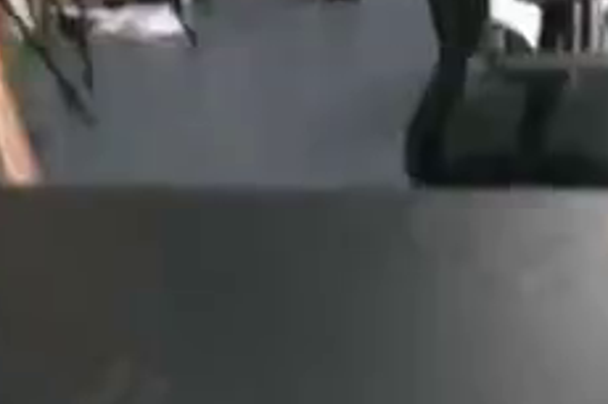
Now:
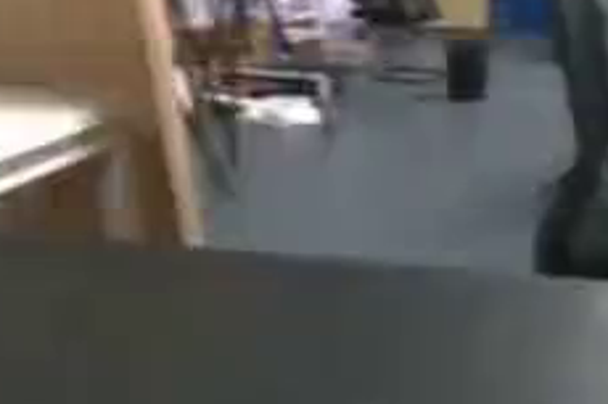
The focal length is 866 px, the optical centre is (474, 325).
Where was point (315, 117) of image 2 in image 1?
[178, 27]
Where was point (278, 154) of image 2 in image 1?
[140, 71]
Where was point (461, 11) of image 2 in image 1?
out of view
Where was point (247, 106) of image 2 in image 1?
[100, 19]
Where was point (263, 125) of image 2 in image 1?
[121, 39]
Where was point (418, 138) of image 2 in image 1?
[291, 43]
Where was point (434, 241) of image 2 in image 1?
[313, 153]
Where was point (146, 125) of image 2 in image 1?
out of view
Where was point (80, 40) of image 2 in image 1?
out of view
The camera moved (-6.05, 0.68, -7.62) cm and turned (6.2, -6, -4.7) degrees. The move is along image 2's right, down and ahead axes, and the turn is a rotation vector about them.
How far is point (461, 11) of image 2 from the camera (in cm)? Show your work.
Match in image 1: out of view, so can't triangulate
Depth: about 659.6 cm
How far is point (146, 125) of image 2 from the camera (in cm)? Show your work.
Match in image 1: out of view, so can't triangulate
Depth: about 128.3 cm
